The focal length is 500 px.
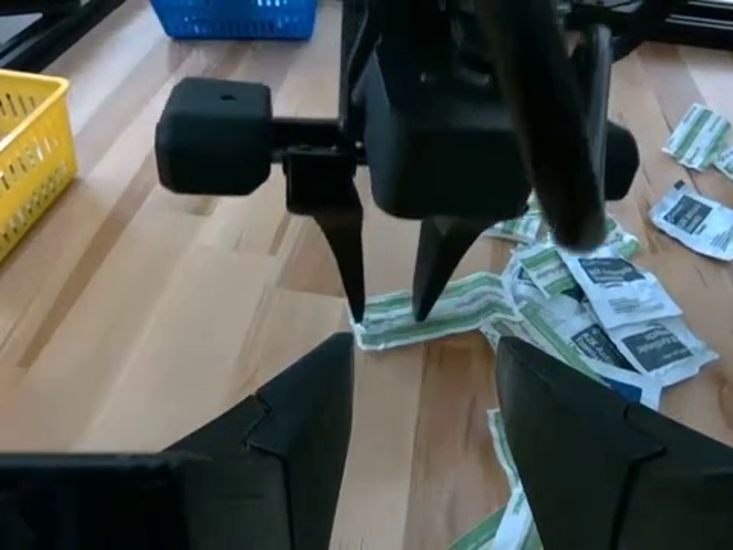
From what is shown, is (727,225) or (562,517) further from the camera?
(727,225)

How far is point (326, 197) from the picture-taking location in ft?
0.634

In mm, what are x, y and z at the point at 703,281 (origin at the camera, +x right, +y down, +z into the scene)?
(198, 4, 280)

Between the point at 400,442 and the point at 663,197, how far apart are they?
248 millimetres

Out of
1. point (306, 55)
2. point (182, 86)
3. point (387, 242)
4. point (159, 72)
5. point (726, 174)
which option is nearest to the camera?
point (182, 86)

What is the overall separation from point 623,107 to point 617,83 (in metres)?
0.041

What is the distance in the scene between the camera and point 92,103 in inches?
14.70

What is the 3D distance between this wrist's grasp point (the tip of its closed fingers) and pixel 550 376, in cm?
3.1

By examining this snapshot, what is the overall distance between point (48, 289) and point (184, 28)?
0.921 feet

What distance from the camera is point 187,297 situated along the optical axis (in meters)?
0.261

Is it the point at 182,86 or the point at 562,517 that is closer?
the point at 562,517

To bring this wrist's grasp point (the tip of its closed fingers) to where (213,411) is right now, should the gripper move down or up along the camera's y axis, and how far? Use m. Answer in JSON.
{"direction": "down", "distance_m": 0.041}

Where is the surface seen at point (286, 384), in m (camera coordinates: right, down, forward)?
(-0.013, 0.018, 0.080)

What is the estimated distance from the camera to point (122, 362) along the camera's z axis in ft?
0.772

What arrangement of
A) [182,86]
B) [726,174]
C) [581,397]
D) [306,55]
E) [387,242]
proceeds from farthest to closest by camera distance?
[306,55], [726,174], [387,242], [182,86], [581,397]

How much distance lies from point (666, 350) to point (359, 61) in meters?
0.204

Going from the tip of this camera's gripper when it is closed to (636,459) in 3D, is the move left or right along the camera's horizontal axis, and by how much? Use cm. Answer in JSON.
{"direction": "right", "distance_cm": 1.7}

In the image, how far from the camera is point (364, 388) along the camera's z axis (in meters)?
0.231

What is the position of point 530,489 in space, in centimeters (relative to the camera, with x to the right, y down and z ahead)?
(3.0, 3.9, 8.8)

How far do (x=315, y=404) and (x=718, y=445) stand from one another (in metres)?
0.054

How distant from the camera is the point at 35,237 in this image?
28.4 cm

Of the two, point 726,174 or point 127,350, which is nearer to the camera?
point 127,350

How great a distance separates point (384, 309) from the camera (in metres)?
0.259

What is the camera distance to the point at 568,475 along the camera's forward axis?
74mm

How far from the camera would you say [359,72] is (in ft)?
0.573

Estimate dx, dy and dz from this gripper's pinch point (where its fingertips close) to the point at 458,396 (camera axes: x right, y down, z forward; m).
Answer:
(0.028, 0.037, 0.120)

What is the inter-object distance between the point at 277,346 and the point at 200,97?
0.387ft
